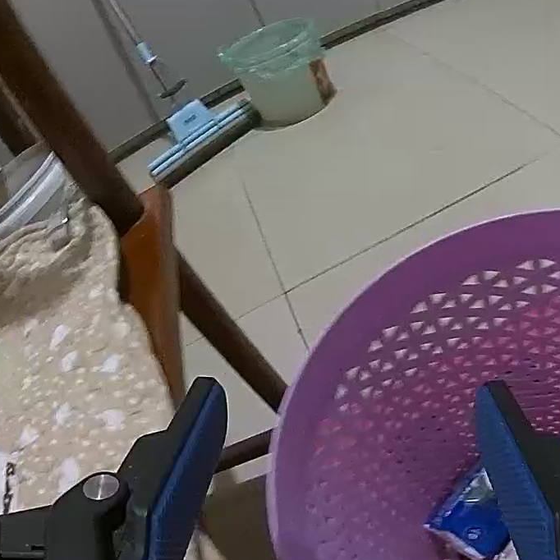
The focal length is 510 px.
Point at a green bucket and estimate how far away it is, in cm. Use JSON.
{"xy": [280, 68], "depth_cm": 116.3}
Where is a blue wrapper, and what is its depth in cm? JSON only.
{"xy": [469, 520], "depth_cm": 30.8}
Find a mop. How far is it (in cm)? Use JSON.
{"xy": [194, 134], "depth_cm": 125.8}
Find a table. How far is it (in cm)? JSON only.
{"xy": [77, 374], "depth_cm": 22.3}
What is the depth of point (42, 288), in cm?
30.6
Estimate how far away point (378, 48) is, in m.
1.451
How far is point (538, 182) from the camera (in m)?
0.850
